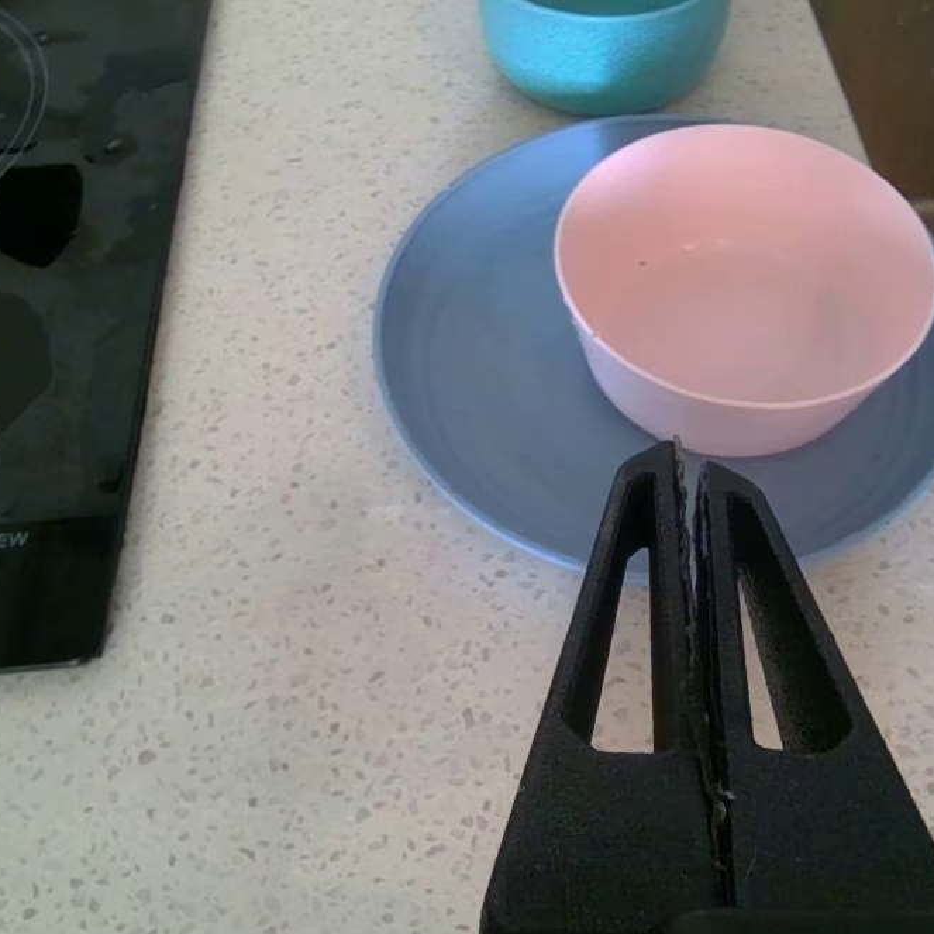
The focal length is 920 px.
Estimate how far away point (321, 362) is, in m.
0.330
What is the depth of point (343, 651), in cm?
28.1
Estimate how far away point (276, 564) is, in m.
0.294
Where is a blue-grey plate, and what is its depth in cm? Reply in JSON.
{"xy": [514, 431], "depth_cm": 30.4}
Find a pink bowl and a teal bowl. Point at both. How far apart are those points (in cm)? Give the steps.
Pink bowl: pixel (747, 262), depth ~ 33.3 cm
Teal bowl: pixel (603, 58), depth ~ 35.9 cm
Offset across the image ~ 10.2 cm
Depth offset = 35.9 - 33.3 = 2.6 cm
Distance = sqrt(offset across the image**2 + depth offset**2) = sqrt(10.2**2 + 2.6**2) = 10.5 cm
